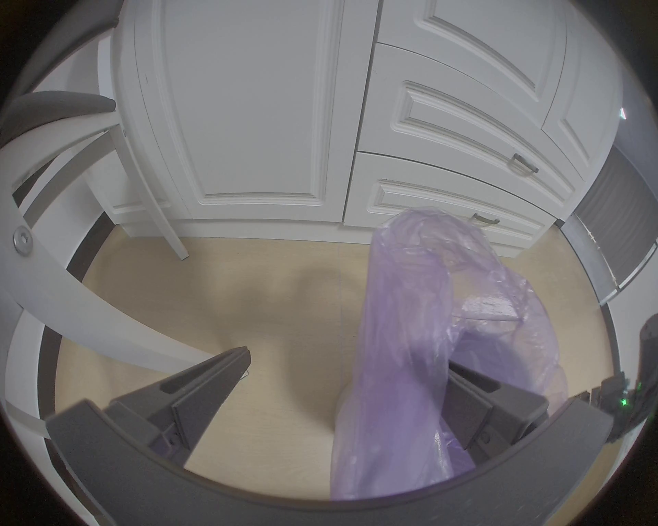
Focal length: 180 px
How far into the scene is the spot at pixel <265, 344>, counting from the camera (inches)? Approximately 13.0 in.
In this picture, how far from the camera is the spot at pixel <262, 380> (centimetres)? Approximately 28.9 cm.
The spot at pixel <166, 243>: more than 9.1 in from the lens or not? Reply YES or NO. YES.
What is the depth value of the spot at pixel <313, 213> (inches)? Approximately 15.9 in.
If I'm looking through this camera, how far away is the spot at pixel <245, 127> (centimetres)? Approximately 24.2 cm.
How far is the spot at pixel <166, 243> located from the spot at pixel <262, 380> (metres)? Approximately 0.524 m.
